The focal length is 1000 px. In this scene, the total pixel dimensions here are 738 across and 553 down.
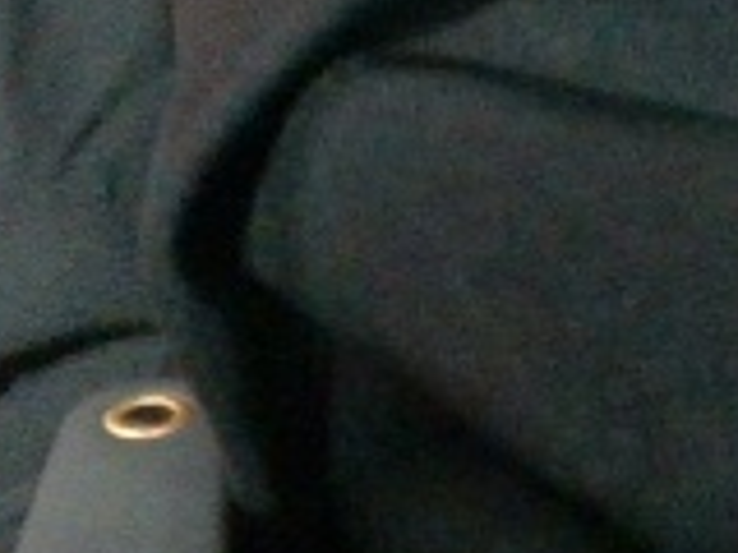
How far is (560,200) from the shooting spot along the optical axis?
0.06 meters

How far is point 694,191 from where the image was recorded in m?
0.06

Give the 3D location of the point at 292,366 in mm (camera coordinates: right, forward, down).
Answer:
(-6, 75, 7)

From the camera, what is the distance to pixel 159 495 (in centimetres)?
7.3

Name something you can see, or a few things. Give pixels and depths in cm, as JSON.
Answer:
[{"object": "dark cloth", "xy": [708, 274], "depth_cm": 5.9}]

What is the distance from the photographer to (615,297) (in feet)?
0.20

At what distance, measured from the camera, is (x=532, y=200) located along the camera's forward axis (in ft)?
0.21

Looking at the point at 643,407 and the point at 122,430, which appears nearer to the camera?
the point at 643,407

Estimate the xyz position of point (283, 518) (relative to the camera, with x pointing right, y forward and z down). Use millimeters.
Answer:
(-7, 76, 19)

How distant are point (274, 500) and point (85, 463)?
0.01 meters

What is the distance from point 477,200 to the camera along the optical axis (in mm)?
64

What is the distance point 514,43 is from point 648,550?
0.109 ft

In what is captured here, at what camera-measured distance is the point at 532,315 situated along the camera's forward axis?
62 millimetres

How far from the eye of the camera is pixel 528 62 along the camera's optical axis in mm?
67
